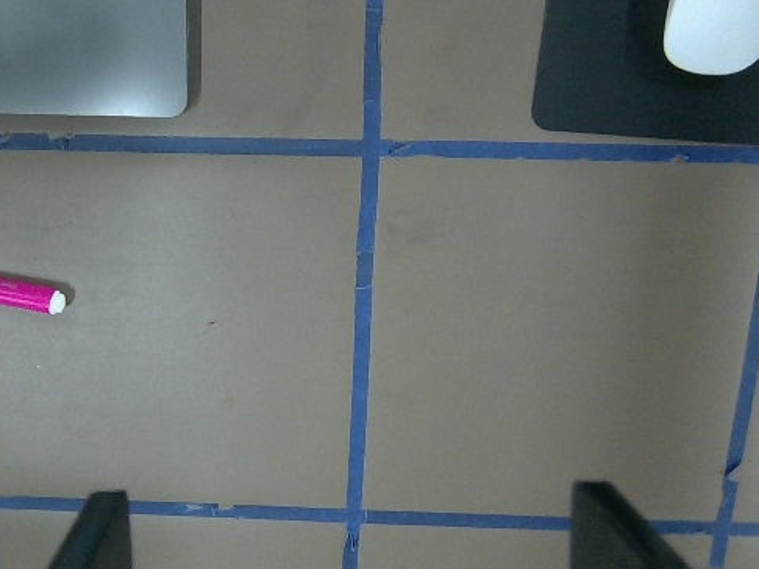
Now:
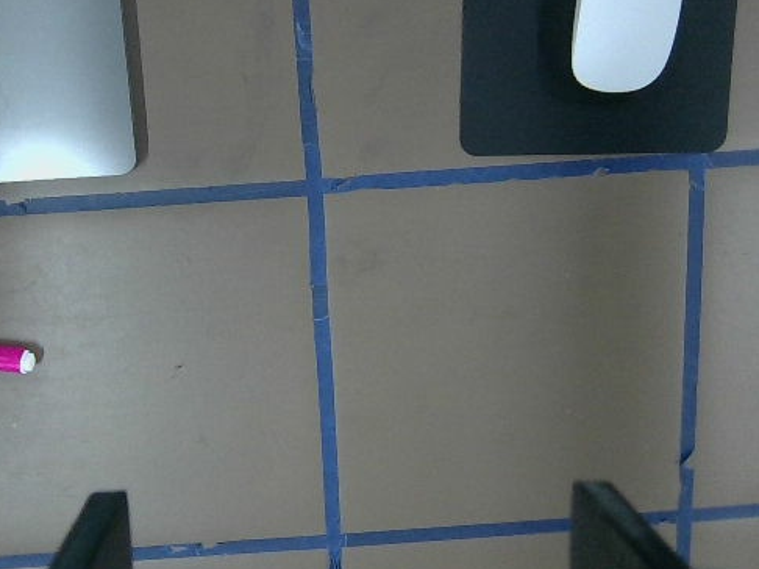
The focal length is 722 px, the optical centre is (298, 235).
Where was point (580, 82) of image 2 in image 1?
[670, 59]
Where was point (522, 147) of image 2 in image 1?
[598, 125]
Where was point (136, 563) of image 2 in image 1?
[149, 521]
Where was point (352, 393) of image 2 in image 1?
[388, 367]
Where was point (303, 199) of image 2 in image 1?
[358, 160]
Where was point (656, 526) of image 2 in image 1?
[690, 534]
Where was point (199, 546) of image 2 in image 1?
[215, 506]
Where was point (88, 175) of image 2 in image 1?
[135, 115]
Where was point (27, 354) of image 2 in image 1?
[57, 294]
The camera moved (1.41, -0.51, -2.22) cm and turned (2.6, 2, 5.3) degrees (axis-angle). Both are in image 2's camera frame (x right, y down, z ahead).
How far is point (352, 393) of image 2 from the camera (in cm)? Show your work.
Same point in image 1: (388, 367)
Lens distortion: small
Without the rotation = (388, 367) rotated by (-2.6, -2, -5.3) degrees = (377, 393)
Shift in x = 377 - 352 = 25 px
Pixels from centre = 377 - 298 = 79 px
Depth = (focal length * move right - pixels from centre * move ahead) / shift = (722 * 1.41 - 79 * (-2.22)) / 25 = (1018.02 - (-175.38)) / 25 = 1193.4 / 25 = 47.7 cm
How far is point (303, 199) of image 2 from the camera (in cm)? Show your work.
Same point in image 1: (358, 160)
Lens distortion: small
Without the rotation = (358, 160) rotated by (-2.6, -2, -5.3) degrees = (327, 189)
Shift in x = 327 - 303 = 24 px
Pixels from centre = 327 - 298 = 29 px
Depth = (focal length * move right - pixels from centre * move ahead) / shift = (722 * 1.41 - 29 * (-2.22)) / 24 = (1018.02 - (-64.38)) / 24 = 1082.4 / 24 = 45.1 cm
